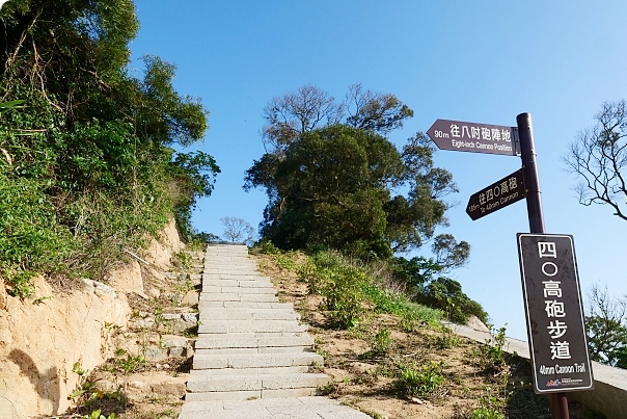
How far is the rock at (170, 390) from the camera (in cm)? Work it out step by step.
Opposite edges: (150, 387), (185, 390)
True span ≈ 34.6 cm
Apparent span = sqrt((185 - 150)^2 + (390 - 387)^2) = 35 px
Focal length ≈ 410 px
Distance from the camera = focal length * true span / apparent span = 410 * 34.6 / 35 = 405.3 cm
